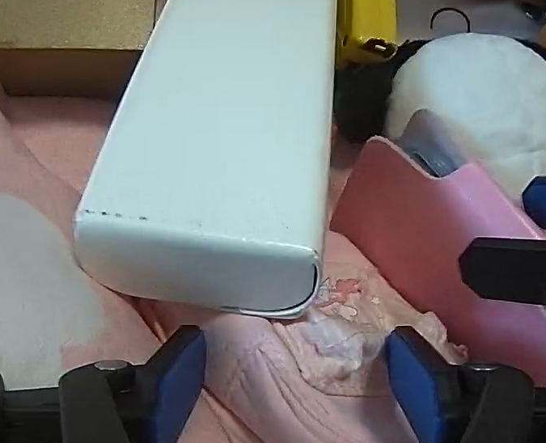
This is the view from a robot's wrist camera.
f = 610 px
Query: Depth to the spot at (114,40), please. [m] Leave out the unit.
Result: 0.186
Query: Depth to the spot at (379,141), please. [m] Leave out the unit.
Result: 0.195
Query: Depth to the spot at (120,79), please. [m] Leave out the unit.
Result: 0.204
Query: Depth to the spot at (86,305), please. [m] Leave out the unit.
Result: 0.132
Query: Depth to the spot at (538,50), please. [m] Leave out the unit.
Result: 0.242
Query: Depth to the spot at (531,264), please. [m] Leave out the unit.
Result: 0.147
